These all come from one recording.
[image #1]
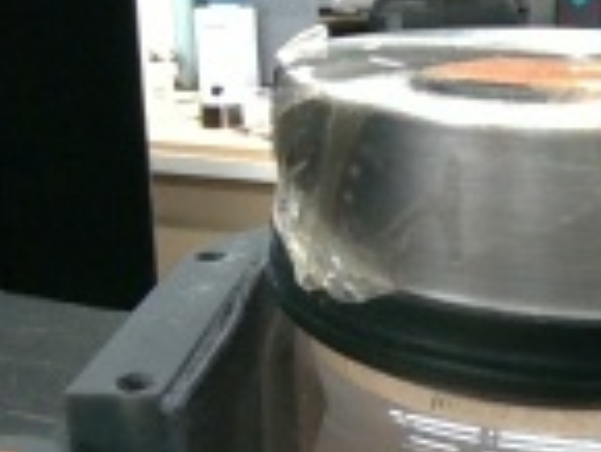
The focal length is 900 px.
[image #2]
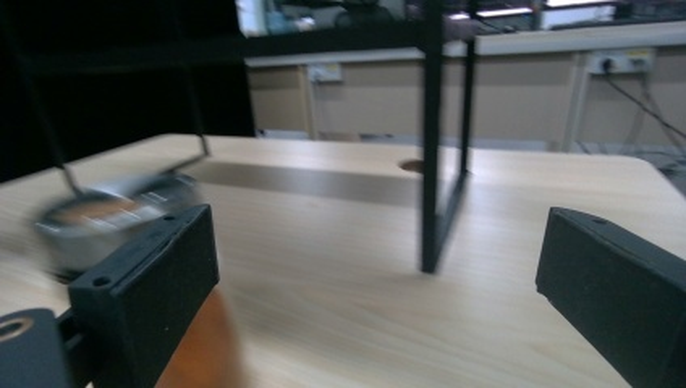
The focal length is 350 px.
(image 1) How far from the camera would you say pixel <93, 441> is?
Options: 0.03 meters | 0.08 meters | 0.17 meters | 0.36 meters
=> 0.08 meters
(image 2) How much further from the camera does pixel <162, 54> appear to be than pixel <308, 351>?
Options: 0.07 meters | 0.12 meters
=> 0.07 meters
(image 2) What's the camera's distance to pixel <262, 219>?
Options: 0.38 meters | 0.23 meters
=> 0.38 meters
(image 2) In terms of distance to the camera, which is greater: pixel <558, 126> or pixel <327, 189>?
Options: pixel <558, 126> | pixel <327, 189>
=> pixel <558, 126>
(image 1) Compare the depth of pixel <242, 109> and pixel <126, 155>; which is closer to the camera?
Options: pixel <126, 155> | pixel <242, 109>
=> pixel <126, 155>
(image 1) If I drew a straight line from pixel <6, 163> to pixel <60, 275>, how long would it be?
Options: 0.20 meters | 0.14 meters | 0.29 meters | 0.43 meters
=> 0.20 meters
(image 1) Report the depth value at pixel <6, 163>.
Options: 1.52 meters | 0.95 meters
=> 1.52 meters
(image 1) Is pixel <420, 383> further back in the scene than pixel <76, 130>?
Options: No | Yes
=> No
